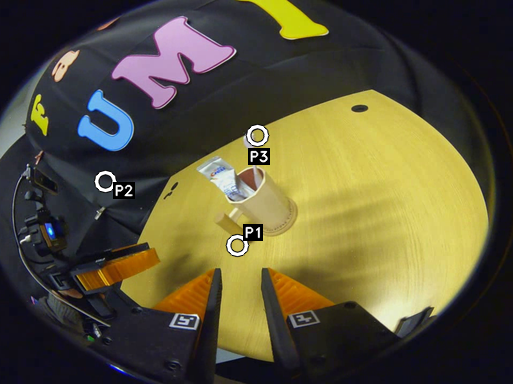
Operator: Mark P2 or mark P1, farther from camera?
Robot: mark P2
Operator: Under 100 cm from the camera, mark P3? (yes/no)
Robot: yes
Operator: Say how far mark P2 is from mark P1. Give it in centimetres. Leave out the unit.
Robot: 95.3
